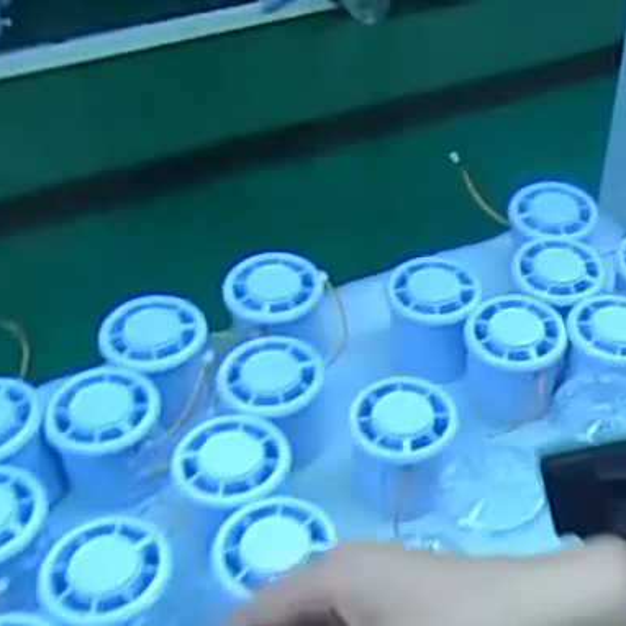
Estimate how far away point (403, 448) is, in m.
0.500
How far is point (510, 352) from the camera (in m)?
0.551
